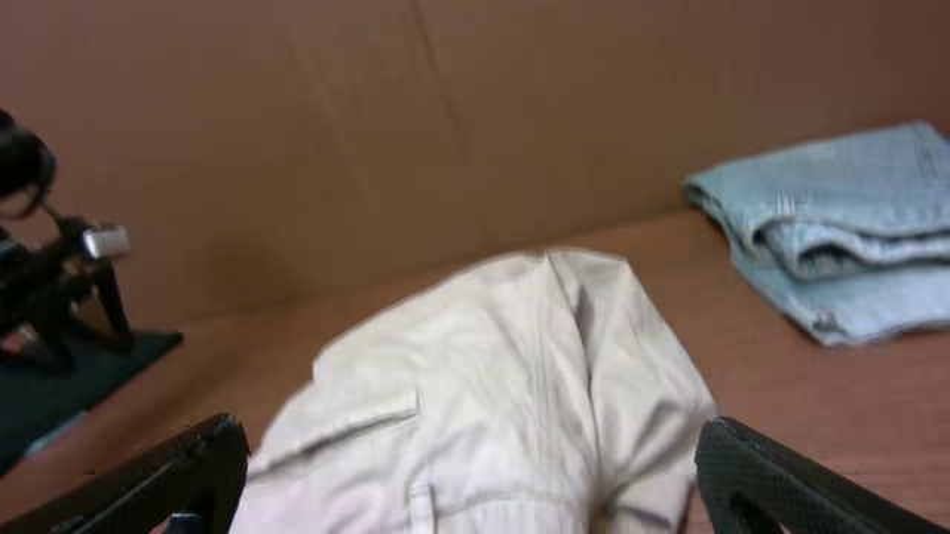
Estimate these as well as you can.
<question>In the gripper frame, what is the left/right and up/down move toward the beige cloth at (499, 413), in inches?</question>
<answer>Right 0.6 in and down 4.0 in.</answer>
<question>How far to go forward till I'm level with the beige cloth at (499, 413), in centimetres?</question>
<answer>12.2 cm.</answer>
